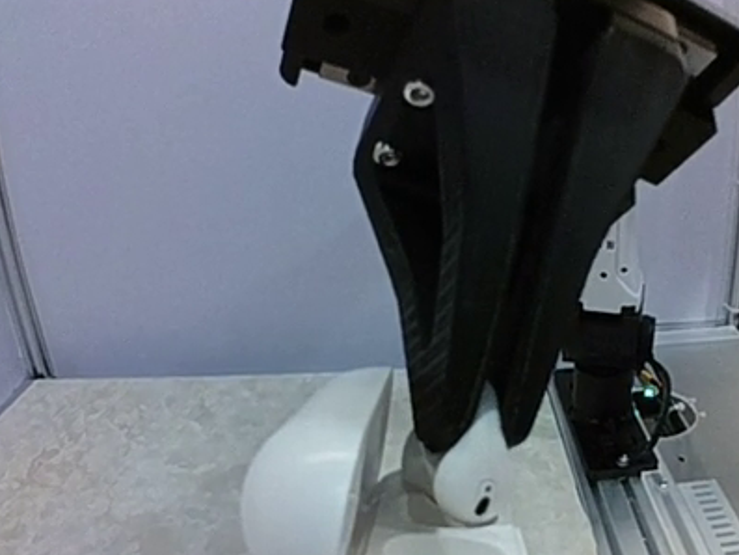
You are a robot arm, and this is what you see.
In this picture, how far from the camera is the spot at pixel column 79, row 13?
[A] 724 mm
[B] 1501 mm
[A]
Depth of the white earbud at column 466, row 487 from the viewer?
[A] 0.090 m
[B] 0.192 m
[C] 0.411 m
[A]
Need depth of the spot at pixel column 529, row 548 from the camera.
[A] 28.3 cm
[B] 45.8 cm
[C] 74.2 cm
[B]
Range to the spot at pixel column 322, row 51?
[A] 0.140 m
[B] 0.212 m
[A]
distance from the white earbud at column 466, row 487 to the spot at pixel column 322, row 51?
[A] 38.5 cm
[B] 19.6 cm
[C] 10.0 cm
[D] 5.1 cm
[C]
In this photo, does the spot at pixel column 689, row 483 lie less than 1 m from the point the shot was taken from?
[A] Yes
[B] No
[A]
